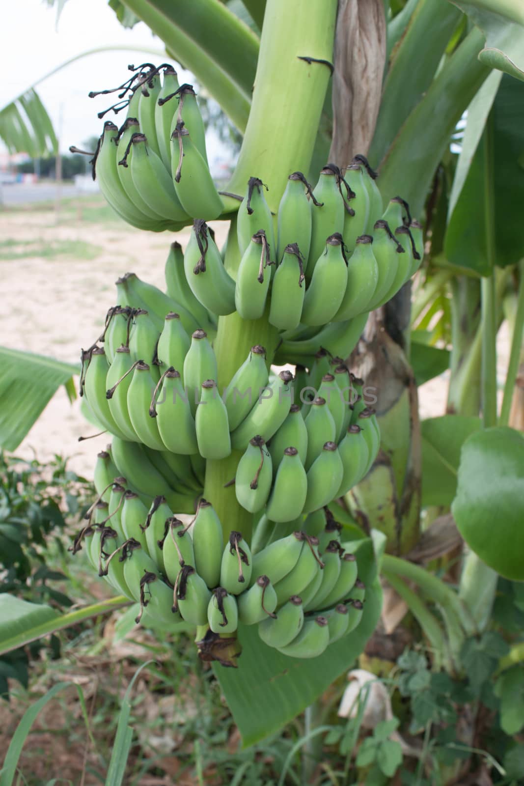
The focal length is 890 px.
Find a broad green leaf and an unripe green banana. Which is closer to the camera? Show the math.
Broad green leaf: pixel (293, 677), depth ≈ 96.6 cm
Unripe green banana: pixel (326, 212), depth ≈ 76.8 cm
Compare the depths: 76.8 < 96.6
Closer: unripe green banana
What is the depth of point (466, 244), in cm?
116.1
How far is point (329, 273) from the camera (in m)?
0.76
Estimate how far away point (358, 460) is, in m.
0.82
